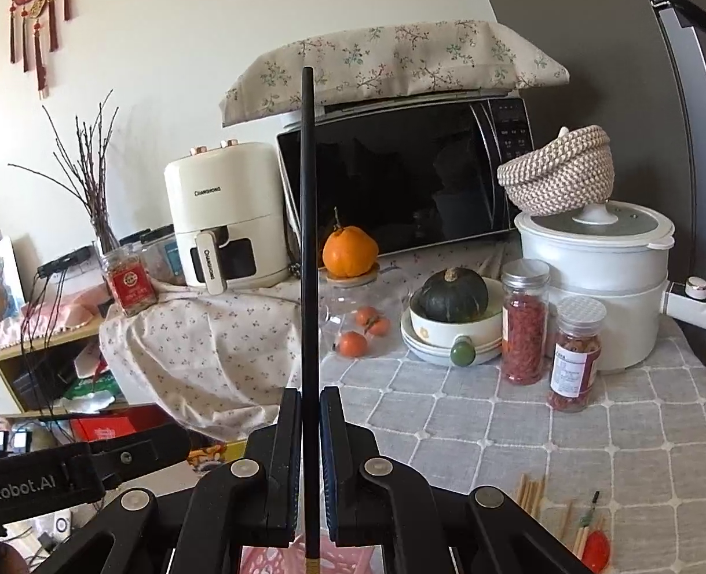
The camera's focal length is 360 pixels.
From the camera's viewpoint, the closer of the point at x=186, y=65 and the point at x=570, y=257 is the point at x=570, y=257.
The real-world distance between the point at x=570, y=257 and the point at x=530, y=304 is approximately 71 mm.
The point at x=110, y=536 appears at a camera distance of 45 mm.
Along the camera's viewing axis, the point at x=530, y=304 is 368 mm out.
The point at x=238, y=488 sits 68 mm from the camera.
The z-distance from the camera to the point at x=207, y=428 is 661 mm.
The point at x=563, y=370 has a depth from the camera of 326 mm.
